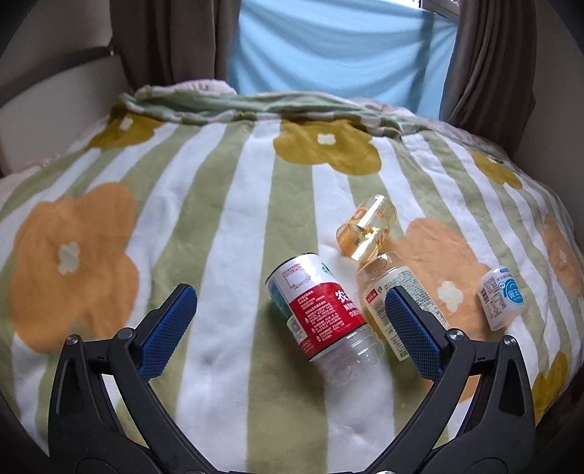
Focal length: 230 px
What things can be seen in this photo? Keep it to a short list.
bottles, amber glass, small white container, flowered blanket, curtains, gripper
Find the real distance, not the image one, between the red-label bottle at [317, 314] and the amber cup at [367, 228].
12.6 cm.
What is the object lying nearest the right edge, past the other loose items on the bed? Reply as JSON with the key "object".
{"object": "small white container with a blue-green label"}
Please tell me the depth of the pale-label bottle at [399, 278] as seen from the camera.
19.0 cm.
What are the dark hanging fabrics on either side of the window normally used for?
They are drawn across a window to block light and give privacy.
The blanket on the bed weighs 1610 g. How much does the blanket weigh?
1610 g
